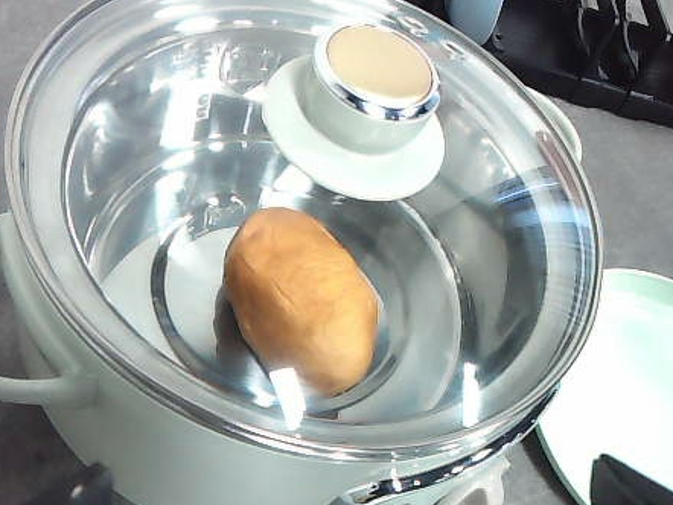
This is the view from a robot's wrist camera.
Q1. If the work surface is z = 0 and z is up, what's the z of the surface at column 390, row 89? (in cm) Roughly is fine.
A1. approximately 20 centimeters

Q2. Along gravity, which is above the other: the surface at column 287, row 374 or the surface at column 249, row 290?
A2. the surface at column 249, row 290

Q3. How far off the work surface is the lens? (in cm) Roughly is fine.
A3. approximately 35 centimeters

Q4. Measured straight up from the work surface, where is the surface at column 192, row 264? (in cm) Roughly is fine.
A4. approximately 4 centimeters

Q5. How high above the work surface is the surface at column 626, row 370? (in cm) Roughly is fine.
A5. approximately 0 centimeters

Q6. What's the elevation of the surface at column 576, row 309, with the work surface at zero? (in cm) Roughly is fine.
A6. approximately 14 centimeters

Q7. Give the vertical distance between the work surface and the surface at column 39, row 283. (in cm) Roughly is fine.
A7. approximately 14 centimeters

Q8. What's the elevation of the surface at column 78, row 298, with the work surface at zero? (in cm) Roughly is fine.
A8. approximately 14 centimeters

